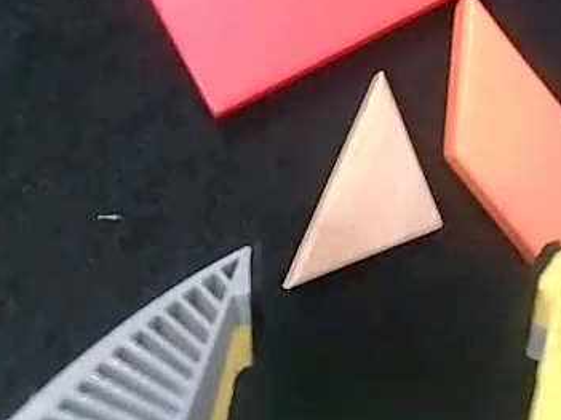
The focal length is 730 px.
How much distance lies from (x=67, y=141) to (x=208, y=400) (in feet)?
0.229

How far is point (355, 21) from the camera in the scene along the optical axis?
15.4 centimetres

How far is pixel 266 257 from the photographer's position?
5.95 inches

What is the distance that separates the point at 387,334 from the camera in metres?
0.153

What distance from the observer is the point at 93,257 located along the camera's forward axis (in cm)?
14.9

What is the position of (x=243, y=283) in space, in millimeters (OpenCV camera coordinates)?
(-6, 12, 121)

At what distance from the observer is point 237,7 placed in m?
0.152

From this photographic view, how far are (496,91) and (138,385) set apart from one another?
0.331 feet

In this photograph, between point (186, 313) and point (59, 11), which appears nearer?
point (186, 313)

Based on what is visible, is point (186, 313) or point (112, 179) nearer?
point (186, 313)

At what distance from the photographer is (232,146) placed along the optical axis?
0.497 ft

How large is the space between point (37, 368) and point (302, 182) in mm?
64

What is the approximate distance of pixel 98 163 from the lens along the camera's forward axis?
14.9 cm

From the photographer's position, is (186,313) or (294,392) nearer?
(186,313)

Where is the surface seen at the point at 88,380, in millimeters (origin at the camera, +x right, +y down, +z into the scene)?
(-25, 22, 98)

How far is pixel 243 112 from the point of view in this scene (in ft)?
0.499

